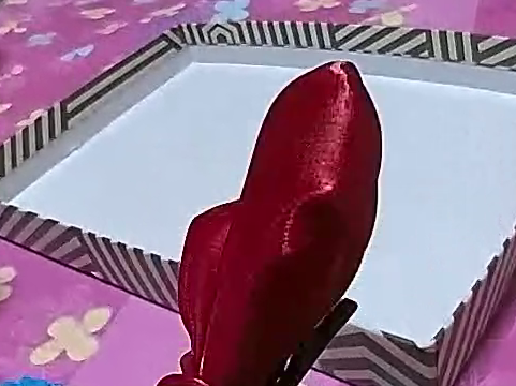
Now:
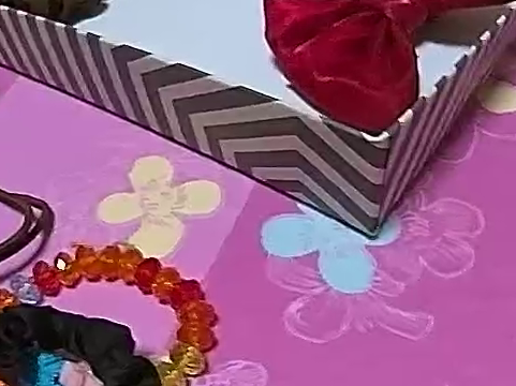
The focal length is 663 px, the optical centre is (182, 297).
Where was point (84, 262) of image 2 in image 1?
out of view
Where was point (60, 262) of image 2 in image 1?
out of view
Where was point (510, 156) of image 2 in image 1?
out of view
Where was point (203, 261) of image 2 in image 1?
out of view
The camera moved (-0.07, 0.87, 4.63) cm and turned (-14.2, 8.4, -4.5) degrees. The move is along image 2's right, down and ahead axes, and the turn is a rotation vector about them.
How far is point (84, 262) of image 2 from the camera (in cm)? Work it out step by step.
Match in image 1: out of view, so can't triangulate
Estimated depth ≈ 18.8 cm
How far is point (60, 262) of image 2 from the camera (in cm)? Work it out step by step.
Match in image 1: out of view, so can't triangulate
Estimated depth ≈ 18.8 cm
